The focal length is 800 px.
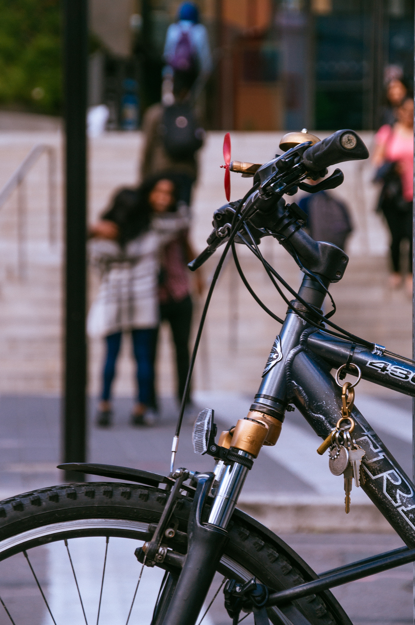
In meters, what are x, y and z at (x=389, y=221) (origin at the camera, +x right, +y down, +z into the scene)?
(2.21, -1.10, 9.73)

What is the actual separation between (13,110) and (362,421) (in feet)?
74.8

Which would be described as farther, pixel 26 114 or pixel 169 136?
pixel 26 114

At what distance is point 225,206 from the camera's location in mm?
1748

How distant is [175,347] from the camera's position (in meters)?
6.74

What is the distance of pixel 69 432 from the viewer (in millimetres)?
4871

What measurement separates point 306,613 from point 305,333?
22.4 inches

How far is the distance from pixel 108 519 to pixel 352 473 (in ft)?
1.64

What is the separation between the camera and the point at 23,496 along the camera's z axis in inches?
61.8

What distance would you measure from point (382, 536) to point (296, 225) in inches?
126

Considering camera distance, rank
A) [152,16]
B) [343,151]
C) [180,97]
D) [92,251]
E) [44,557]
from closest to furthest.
[343,151]
[44,557]
[92,251]
[180,97]
[152,16]

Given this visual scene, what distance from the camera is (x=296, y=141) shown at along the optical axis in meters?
1.67

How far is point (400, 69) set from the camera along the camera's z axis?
17609 mm

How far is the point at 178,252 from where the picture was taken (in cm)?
661

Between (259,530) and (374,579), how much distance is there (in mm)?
2238

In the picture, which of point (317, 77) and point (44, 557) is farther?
point (317, 77)

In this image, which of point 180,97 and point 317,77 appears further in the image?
point 317,77

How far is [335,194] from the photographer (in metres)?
11.1

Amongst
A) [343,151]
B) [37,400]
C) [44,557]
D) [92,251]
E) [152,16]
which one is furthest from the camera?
[152,16]

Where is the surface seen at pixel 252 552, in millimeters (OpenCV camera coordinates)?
(89, 479, 1606)

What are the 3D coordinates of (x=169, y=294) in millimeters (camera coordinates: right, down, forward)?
(-307, -151, 6586)

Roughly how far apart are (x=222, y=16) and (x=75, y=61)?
1673 cm

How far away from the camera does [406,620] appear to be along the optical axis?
3.23 metres
